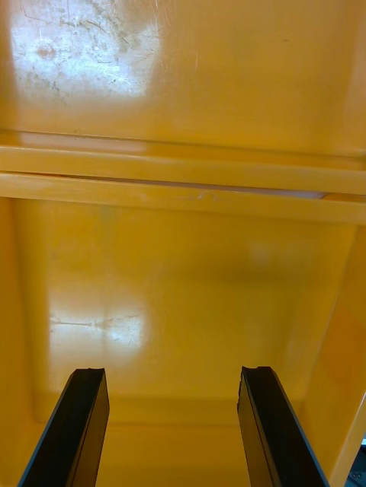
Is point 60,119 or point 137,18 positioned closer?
point 137,18

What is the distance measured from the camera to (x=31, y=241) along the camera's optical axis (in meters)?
0.260

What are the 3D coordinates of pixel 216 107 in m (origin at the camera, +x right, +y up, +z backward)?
(0.031, 0.098, -0.228)

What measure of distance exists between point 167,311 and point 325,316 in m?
0.159

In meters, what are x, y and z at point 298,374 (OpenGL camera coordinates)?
(0.134, -0.151, -0.324)

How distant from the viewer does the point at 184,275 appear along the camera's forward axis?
0.276m

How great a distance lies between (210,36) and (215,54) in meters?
0.012

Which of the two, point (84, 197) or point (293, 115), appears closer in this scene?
point (84, 197)

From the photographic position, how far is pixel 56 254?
0.868 feet

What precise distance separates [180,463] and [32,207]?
30.6 cm

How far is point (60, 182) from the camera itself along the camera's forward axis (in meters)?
0.180

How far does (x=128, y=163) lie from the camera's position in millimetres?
178

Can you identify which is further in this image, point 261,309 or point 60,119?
point 261,309

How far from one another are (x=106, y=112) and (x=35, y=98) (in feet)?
0.176

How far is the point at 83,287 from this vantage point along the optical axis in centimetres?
27.7

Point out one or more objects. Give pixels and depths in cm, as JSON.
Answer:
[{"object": "yellow bin", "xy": [184, 289], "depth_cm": 28.1}]

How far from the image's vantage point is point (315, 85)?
22.5cm

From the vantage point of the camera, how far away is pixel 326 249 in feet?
0.896
